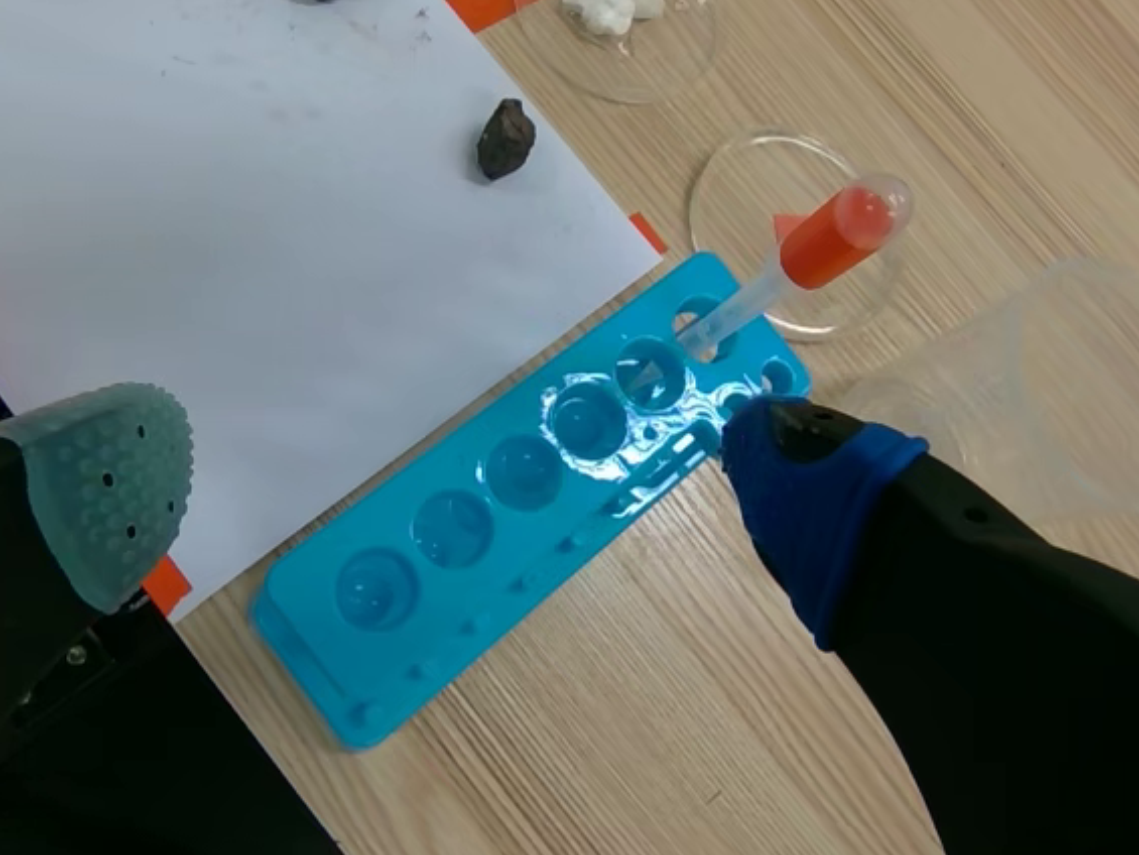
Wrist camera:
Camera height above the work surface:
26.3cm.
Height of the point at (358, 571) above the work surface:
5.8cm.
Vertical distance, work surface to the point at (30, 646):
15.7cm.
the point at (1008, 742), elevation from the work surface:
19.7cm.
